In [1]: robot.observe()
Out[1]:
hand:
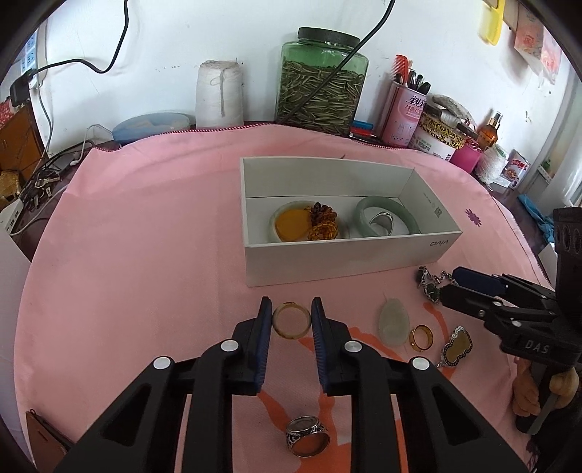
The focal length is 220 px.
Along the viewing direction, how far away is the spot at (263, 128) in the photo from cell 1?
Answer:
23 centimeters.
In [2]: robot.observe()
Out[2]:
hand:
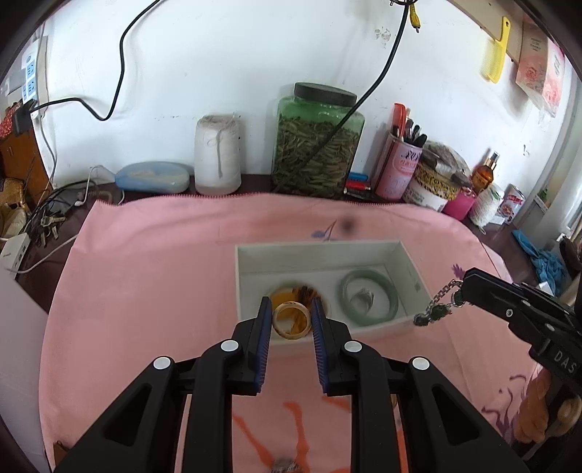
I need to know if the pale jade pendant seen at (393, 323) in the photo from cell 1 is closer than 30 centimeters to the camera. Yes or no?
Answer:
Yes.
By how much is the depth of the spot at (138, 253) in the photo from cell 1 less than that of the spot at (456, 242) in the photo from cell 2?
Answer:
18 centimeters.
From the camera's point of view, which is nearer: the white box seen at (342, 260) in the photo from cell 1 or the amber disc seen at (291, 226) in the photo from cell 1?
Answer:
The white box.
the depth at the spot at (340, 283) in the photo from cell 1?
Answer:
17 centimeters.
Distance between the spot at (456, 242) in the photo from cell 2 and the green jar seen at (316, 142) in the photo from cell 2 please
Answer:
31 centimeters.
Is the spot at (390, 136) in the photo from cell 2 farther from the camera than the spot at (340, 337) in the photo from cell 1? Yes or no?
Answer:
Yes.
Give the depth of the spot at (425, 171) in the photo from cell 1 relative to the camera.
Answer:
31 centimeters.
